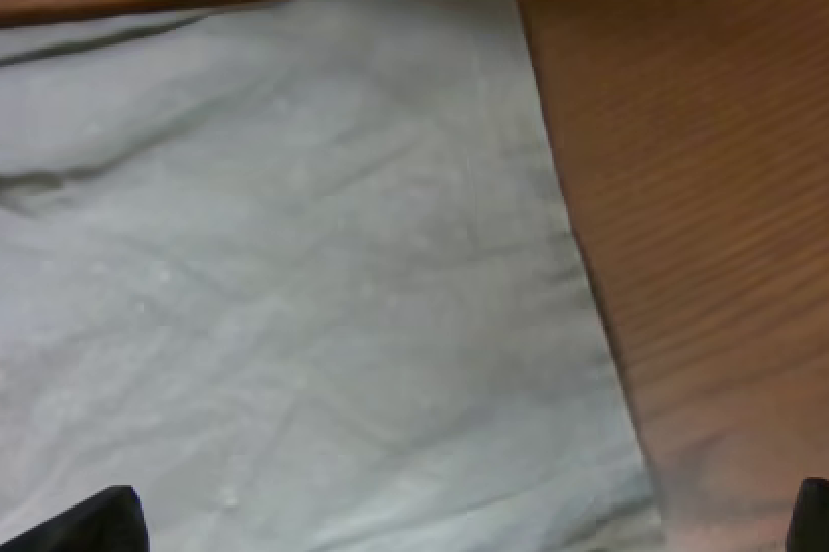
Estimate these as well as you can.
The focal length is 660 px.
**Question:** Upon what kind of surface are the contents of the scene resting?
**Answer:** A brown wood-grain surface

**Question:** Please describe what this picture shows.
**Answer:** A slightly wrinkled, pale grey cloth lies on a brown wood-grain surface, with the dark tips of a gripper visible at the bottom corners.

**Question:** Distance from the jaw tips to the point at 567,302 along the approach axis? A rough figure will do.
**Answer:** 16 cm.

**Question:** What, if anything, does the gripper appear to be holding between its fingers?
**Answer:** Nothing; the fingers are apart

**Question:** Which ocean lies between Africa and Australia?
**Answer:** The Indian Ocean

